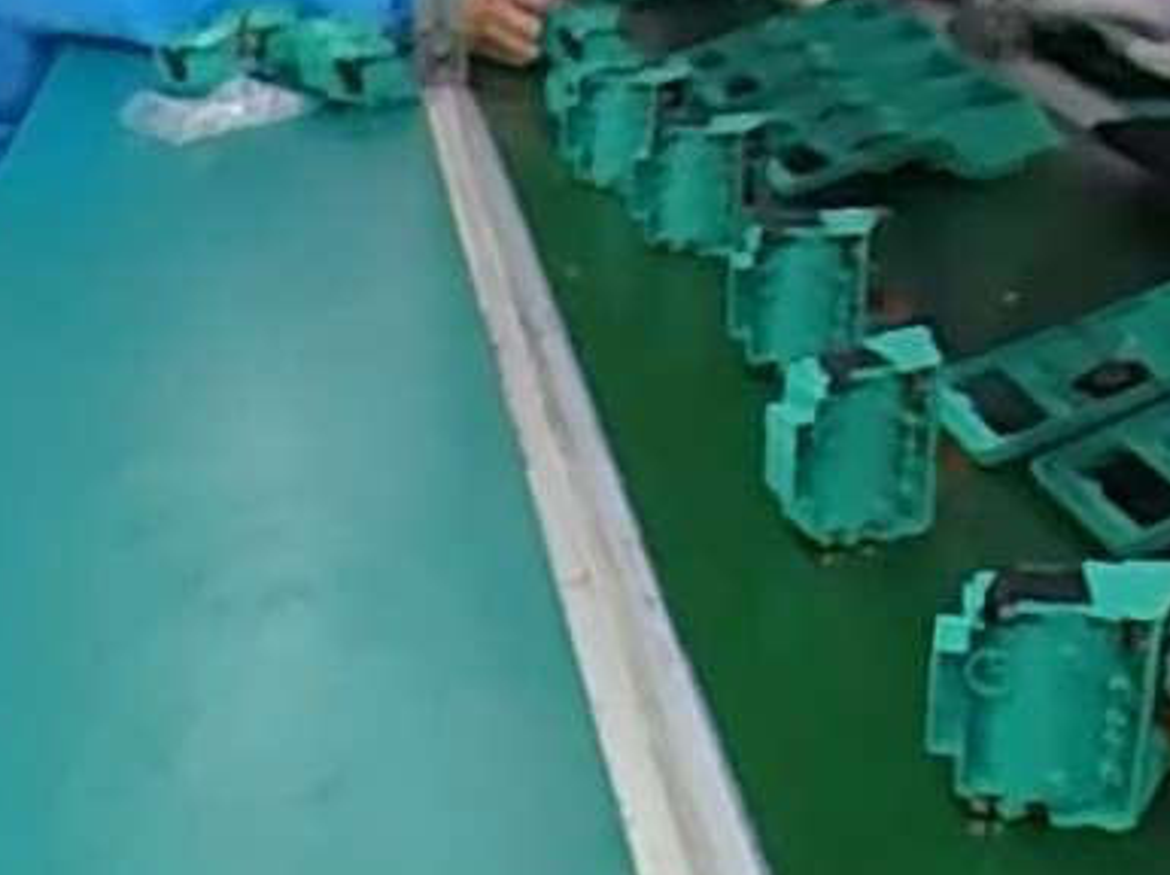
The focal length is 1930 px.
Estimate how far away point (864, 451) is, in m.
0.748
